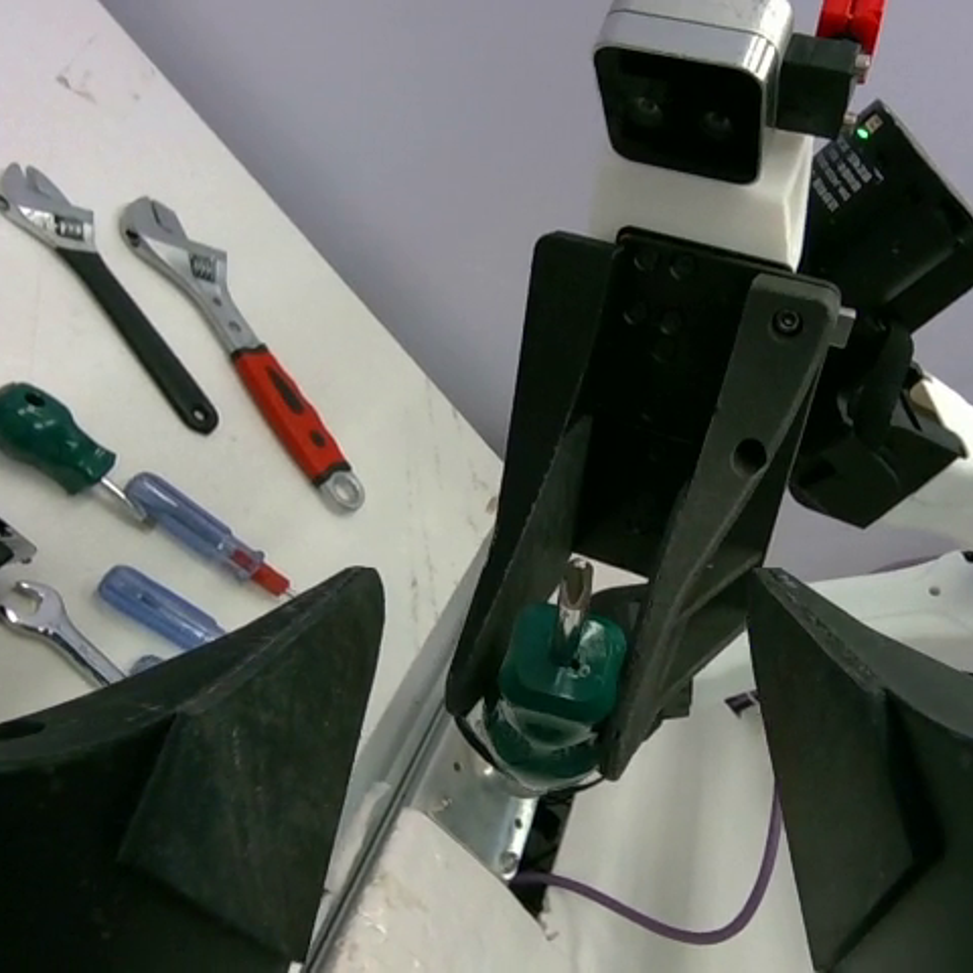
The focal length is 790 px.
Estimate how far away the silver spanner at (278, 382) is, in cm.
52.4
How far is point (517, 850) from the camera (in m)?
0.505
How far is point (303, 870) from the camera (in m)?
0.111
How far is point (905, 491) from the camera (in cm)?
33.0
